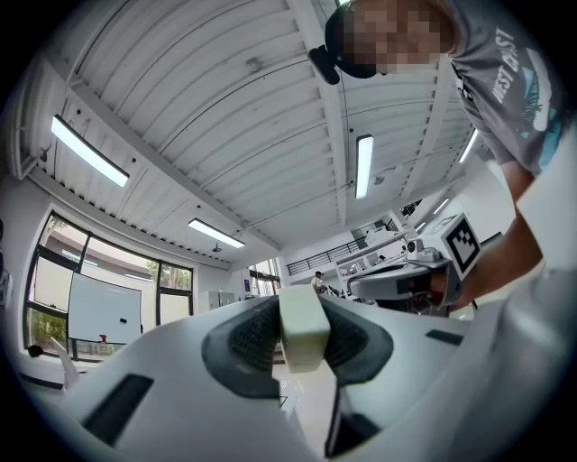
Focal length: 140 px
Q: I need to know which of pixel column 189, row 240 and pixel column 210, row 137 is farther from the camera.
A: Pixel column 189, row 240 is deeper.
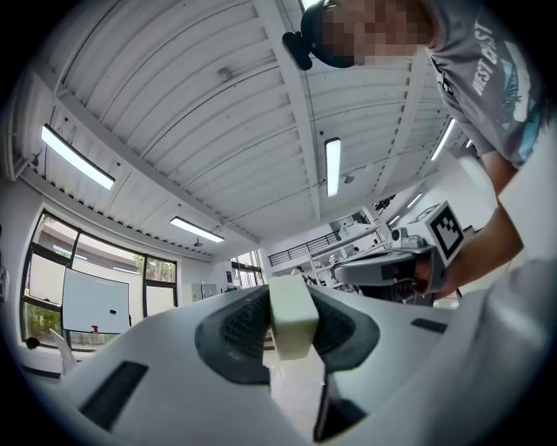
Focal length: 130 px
Q: I need to know which of pixel column 198, row 182 and pixel column 290, row 219 is farther from the camera.
A: Pixel column 290, row 219 is deeper.
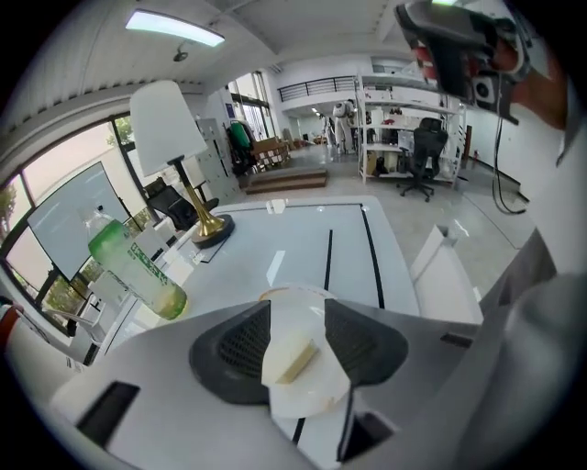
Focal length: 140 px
Q: I need to know which of pixel column 300, row 201 and pixel column 332, row 188 is farther from the camera.
A: Pixel column 332, row 188 is deeper.
